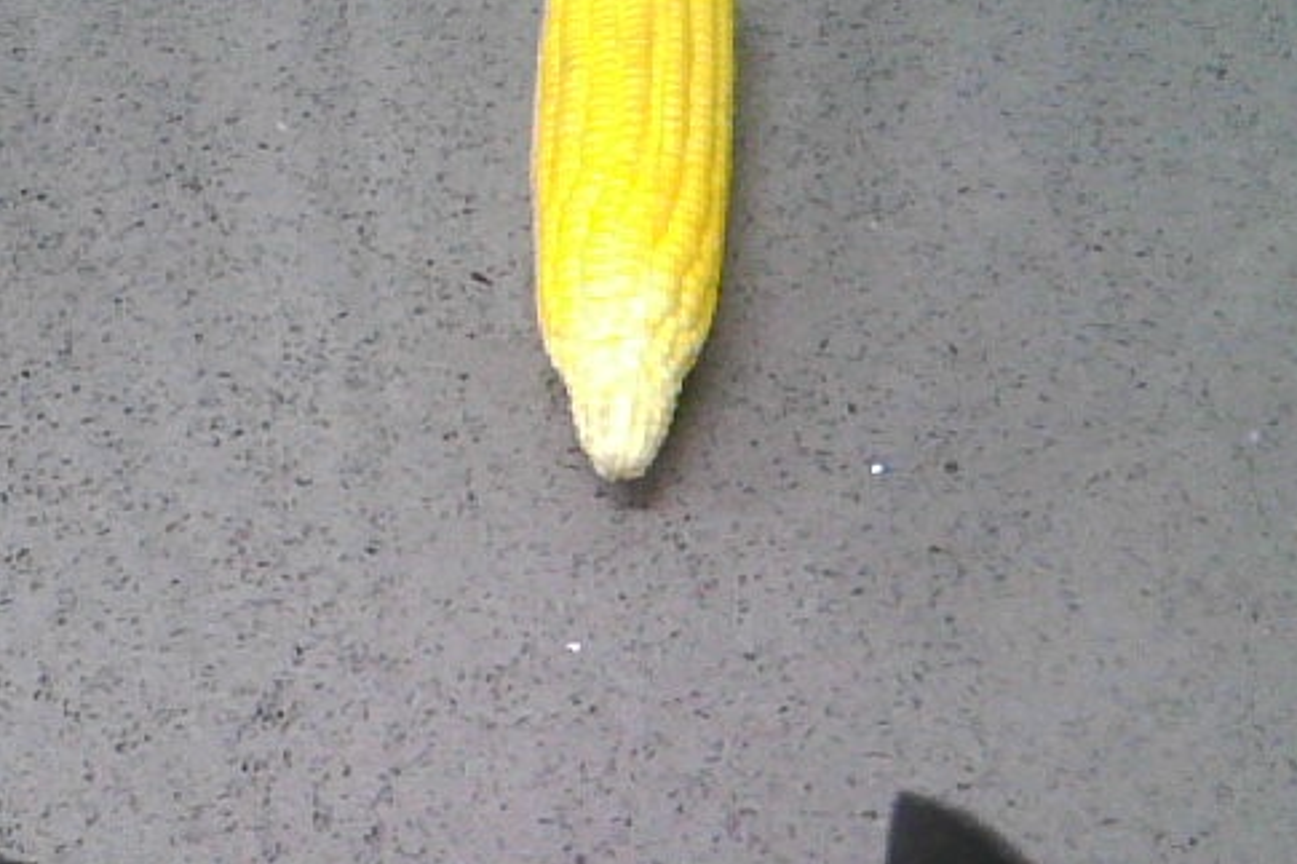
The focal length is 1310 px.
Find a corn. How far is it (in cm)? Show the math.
Pixel: (635, 70)
Opposite edges: (536, 227), (723, 227)
Apparent span = 723 - 536 = 187 px
Real span ≈ 4.4 cm
Depth = focal length · real span / apparent span = 1310 · 4.4 / 187 = 30.8 cm
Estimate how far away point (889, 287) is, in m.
0.344
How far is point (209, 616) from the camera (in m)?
0.293
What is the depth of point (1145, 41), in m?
0.395
